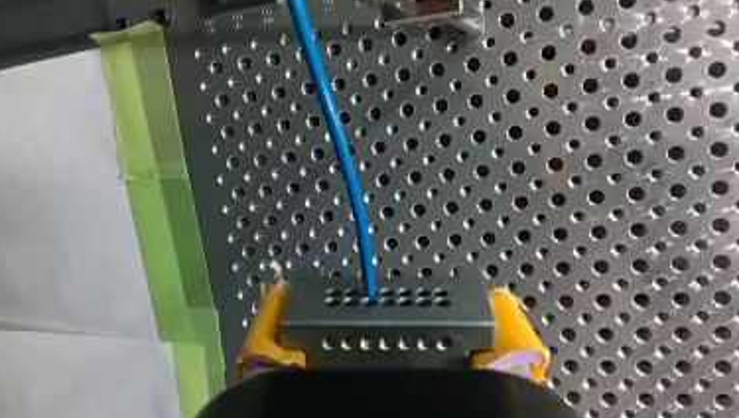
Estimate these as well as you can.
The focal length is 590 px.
Prompt: The connector at 387,318 — depth?
Response: Depth: 4.4 inches.

Prompt: Which is nearer to us in this shot, pixel 75,182 or pixel 596,16?
Response: Pretty sure it's pixel 596,16.

Prompt: How much farther off is pixel 127,381 than pixel 308,308?
Response: 13.5 inches.

Prompt: Depth reading at pixel 150,32?
Response: About 15.3 inches.

Prompt: Please report the distance between the lens and pixel 253,172.
Response: Depth: 15.2 inches.

Prompt: If I drew a straight line from pixel 253,172 to the connector at 387,318, how long would it be?
Response: Best guess: 11.4 inches.

